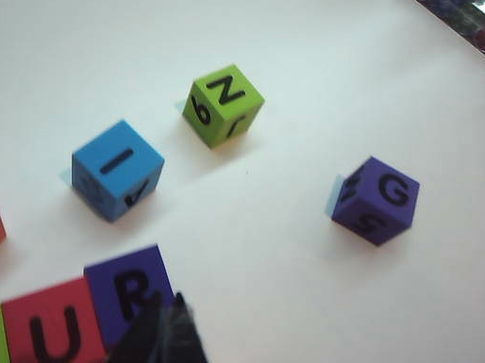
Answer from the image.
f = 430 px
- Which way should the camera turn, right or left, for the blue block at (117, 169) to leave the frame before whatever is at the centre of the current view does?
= right
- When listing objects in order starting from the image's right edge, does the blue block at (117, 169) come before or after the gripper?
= after
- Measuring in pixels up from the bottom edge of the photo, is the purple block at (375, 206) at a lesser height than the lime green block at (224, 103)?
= yes
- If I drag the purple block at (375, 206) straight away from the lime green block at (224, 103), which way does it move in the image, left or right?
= right
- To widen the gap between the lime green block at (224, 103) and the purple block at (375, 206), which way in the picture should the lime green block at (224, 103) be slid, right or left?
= left
